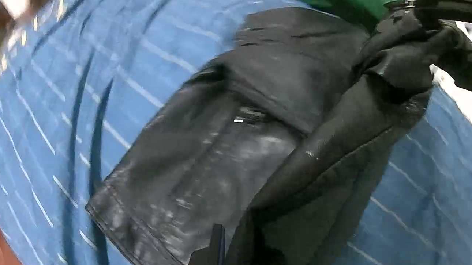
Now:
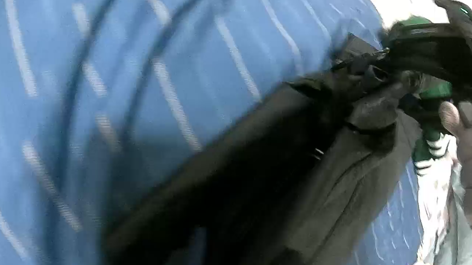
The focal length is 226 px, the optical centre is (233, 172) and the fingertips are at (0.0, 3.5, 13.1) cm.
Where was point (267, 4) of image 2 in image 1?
[159, 50]
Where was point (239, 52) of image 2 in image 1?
[145, 90]
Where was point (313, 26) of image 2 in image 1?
[202, 39]
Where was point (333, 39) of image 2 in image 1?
[226, 36]
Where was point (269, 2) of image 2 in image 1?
[161, 48]
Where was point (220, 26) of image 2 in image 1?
[131, 83]
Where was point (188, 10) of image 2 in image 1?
[110, 89]
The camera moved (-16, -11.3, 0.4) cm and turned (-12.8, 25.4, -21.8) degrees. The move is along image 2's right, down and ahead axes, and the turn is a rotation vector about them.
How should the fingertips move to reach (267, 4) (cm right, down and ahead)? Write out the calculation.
In image 1: (159, 50)
Lens distortion: too large to triangulate
Estimated depth ≈ 17.6 cm
Right of the camera ≈ 3.4 cm
Down from the camera ≈ -16.8 cm
Offset = (right, down, depth) − fingertips = (3.4, -16.8, 17.6) − (0.0, 3.5, 13.1) = (3.4, -20.3, 4.5) cm
Between the fingers? no
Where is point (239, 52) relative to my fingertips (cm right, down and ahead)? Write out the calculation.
In image 1: (145, 90)
Lens distortion: too large to triangulate
Estimated depth ≈ 17.0 cm
Right of the camera ≈ 0.5 cm
Down from the camera ≈ -10.1 cm
Offset = (right, down, depth) − fingertips = (0.5, -10.1, 17.0) − (0.0, 3.5, 13.1) = (0.5, -13.6, 3.9) cm
Between the fingers? no
